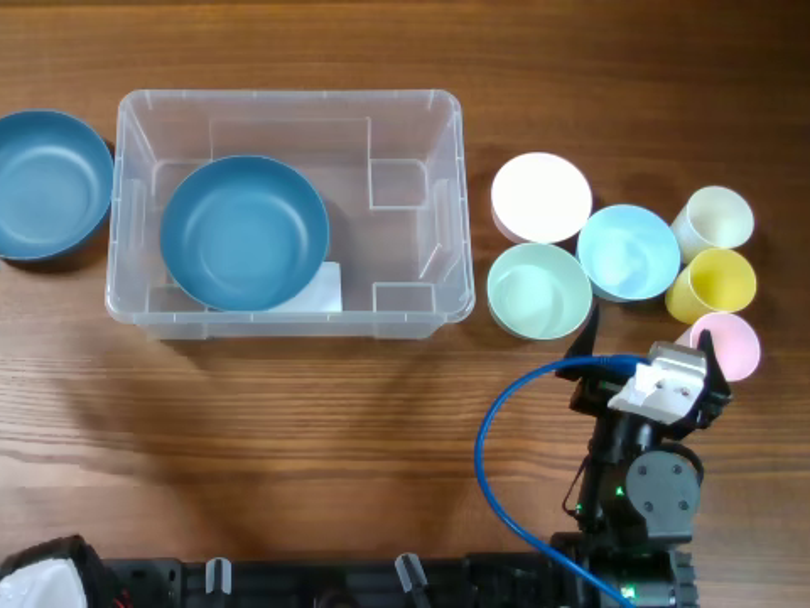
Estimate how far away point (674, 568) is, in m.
0.64
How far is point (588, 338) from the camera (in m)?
0.71
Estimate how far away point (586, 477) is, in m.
0.68
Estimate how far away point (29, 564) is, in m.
0.67
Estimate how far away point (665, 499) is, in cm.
58.0
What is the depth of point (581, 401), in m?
0.71
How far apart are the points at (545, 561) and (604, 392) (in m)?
0.17
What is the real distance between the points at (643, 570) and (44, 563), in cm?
50.5
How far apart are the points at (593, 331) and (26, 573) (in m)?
0.55
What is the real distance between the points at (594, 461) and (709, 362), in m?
0.14
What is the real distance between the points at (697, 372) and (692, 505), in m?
0.18
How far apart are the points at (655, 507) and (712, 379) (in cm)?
16.3
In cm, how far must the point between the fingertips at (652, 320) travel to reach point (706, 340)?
4.9
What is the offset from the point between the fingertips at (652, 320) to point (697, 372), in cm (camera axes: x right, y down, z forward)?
3.6, 4.9, -1.5
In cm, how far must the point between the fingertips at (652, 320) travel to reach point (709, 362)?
6.6
